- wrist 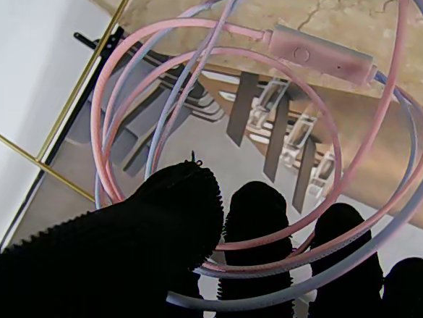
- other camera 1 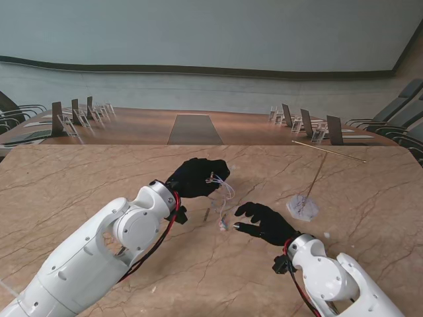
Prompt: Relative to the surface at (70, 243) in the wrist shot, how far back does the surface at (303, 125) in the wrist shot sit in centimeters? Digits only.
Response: 55.3

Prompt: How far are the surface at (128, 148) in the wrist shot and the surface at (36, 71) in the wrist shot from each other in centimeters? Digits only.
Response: 78.1

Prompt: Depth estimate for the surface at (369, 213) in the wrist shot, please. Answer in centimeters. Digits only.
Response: 48.4

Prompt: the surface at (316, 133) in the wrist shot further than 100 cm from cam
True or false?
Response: false

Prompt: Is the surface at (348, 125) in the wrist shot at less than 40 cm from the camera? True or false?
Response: false

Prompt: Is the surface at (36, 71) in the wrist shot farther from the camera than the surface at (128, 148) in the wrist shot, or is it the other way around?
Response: surface at (36, 71) in the wrist shot

